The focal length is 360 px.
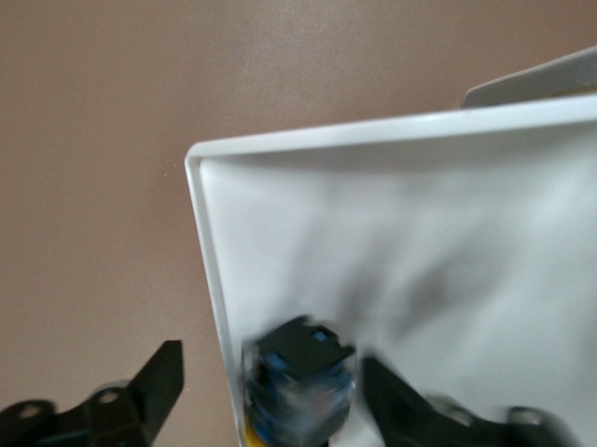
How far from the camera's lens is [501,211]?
144 mm

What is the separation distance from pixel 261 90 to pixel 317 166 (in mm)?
156

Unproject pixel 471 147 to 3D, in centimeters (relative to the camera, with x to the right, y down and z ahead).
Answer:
(6.2, -2.8, 13.0)

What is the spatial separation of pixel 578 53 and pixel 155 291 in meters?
0.325

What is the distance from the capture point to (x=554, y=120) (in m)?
0.096

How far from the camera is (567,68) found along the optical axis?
0.443 ft

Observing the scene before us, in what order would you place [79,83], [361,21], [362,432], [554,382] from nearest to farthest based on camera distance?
1. [554,382]
2. [362,432]
3. [361,21]
4. [79,83]

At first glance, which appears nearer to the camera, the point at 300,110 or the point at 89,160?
the point at 300,110

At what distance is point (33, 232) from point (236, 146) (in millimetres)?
290

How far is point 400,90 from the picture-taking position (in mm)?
261

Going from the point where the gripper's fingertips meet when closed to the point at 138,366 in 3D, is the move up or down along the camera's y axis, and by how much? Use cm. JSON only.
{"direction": "down", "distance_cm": 7.7}

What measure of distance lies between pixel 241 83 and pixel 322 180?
16.4cm

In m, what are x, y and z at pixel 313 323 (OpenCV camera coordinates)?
(0.005, 0.042, 0.152)

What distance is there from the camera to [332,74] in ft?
0.860

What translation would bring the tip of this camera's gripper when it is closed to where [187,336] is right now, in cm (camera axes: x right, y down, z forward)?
(-9.4, 4.3, 16.7)

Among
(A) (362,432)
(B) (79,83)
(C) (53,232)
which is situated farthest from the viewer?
(C) (53,232)

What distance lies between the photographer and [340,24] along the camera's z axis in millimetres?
253

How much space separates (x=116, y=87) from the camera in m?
0.279

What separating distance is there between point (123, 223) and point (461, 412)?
0.289 meters

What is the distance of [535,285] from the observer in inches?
6.06

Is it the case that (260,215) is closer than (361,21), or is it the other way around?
(260,215)

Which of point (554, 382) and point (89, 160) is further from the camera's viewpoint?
point (89, 160)

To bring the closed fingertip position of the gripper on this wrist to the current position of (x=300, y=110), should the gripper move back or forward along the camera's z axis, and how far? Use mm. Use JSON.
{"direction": "forward", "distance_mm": 107}

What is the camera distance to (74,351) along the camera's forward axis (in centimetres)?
34.8

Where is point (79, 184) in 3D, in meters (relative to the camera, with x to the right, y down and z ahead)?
(-0.187, -0.034, 0.303)

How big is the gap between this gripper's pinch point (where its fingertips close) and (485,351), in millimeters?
99

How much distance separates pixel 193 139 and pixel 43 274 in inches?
7.67
